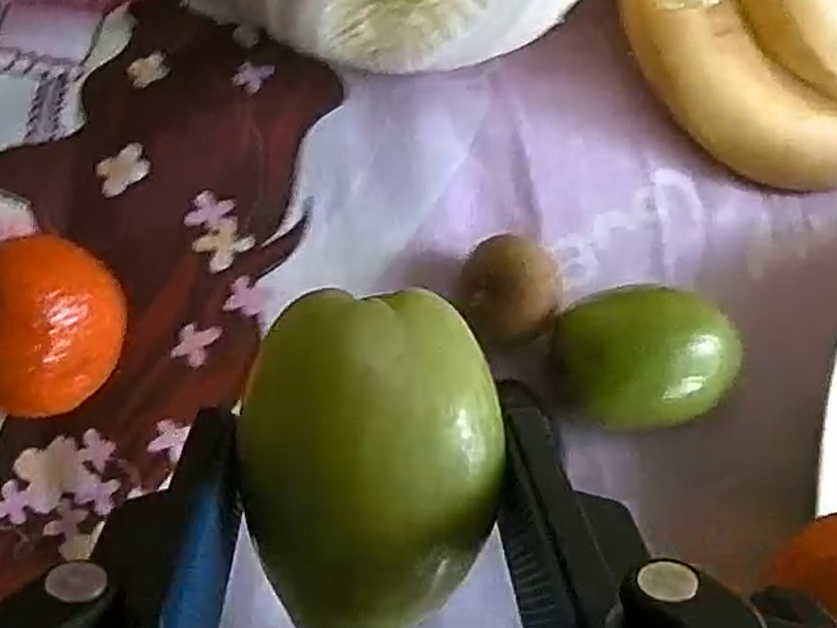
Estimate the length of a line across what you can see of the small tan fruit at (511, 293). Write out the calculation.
Real size ≈ 2.6 cm
Endpoints: (481, 242), (537, 335)
Size in pixels = √((537 - 481)² + (335 - 242)²) = 109 px
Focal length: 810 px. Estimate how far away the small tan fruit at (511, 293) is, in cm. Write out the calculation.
Distance = focal length · real size / size in pixels = 810 · 2.6 / 109 = 19.3 cm
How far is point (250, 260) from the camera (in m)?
0.199
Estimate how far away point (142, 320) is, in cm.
18.9
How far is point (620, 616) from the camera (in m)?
0.076
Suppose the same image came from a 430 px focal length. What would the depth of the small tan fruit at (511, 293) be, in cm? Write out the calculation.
Distance = focal length · real size / size in pixels = 430 · 2.6 / 109 = 10.3 cm
